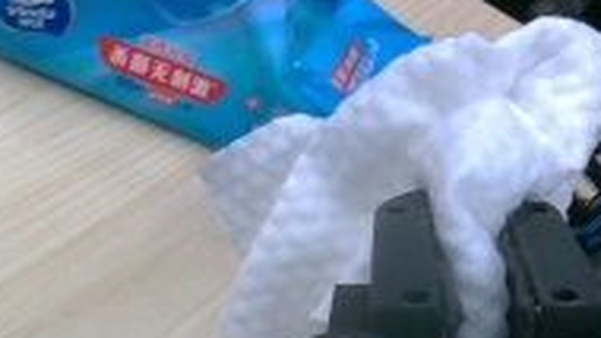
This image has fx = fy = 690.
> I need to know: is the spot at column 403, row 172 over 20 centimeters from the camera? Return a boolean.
False
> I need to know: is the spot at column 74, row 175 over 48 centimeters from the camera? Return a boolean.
False
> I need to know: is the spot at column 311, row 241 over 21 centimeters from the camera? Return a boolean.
False
